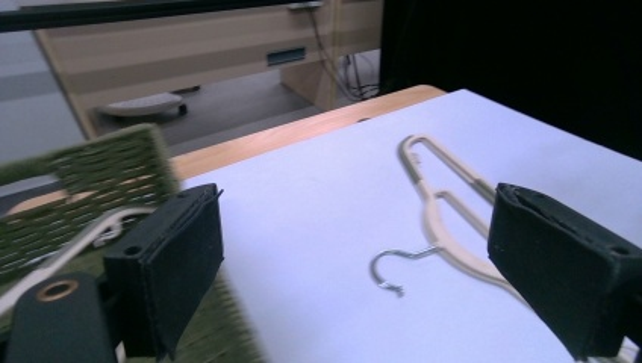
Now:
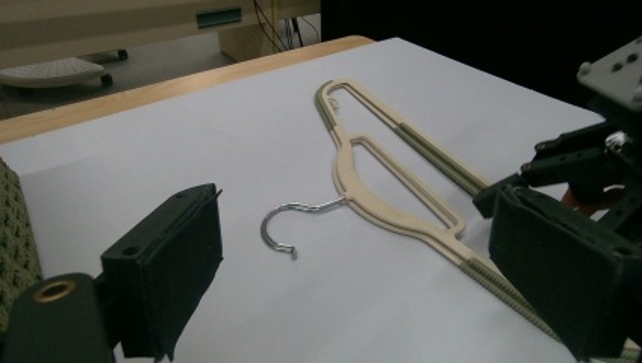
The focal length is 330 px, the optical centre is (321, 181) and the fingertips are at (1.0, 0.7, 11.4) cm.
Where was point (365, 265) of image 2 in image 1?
[459, 307]
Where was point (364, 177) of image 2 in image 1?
[450, 229]
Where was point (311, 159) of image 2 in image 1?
[402, 210]
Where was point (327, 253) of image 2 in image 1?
[426, 294]
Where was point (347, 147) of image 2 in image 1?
[432, 200]
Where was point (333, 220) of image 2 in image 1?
[428, 265]
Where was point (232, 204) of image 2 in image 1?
[343, 248]
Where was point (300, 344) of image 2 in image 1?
out of view
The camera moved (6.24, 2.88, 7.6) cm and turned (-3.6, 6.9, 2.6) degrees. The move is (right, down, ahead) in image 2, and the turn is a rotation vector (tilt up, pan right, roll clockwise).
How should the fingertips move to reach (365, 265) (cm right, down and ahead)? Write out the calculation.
Same point in image 1: (459, 307)
Lens distortion: small
Corrected for the turn = (459, 307) rotated by (3.6, -6.9, -2.6) degrees = (417, 274)
Shift in x = 417 - 365 = 52 px
Pixels from centre = 417 - 321 = 96 px
Depth = (focal length * move right - pixels from centre * move ahead) / shift = (330 * 6.24 - 96 * 7.6) / 52 = (2059.2 - 729.6) / 52 = 1329.6 / 52 = 25.6 cm
Right of the camera = (x - centre x) * depth / focal length = (365 - 321) * 25.6 / 330 = 3.4 cm
Down from the camera = (y - centre y) * depth / focal length = (265 - 181) * 25.6 / 330 = 6.5 cm
From the fingertips = (right, down, depth) - fingertips = (3.4, 6.5, 25.6) - (1.0, 0.7, 11.4) = (2.4, 5.8, 14.2) cm
If I closed now, would that point be between the fingertips? no
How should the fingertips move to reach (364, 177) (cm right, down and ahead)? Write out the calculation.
Same point in image 1: (450, 229)
Lens distortion: small
Corrected for the turn = (450, 229) rotated by (3.6, -6.9, -2.6) degrees = (407, 202)
Shift in x = 407 - 364 = 43 px
Pixels from centre = 407 - 321 = 86 px
Depth = (focal length * move right - pixels from centre * move ahead) / shift = (330 * 6.24 - 86 * 7.6) / 43 = (2059.2 - 653.6) / 43 = 1405.6 / 43 = 32.7 cm
Right of the camera = (x - centre x) * depth / focal length = (364 - 321) * 32.7 / 330 = 4.3 cm
Down from the camera = (y - centre y) * depth / focal length = (177 - 181) * 32.7 / 330 = -0.4 cm
From the fingertips = (right, down, depth) - fingertips = (4.3, -0.4, 32.7) - (1.0, 0.7, 11.4) = (3.3, -1.1, 21.3) cm
If I closed now, would that point be between the fingertips? no
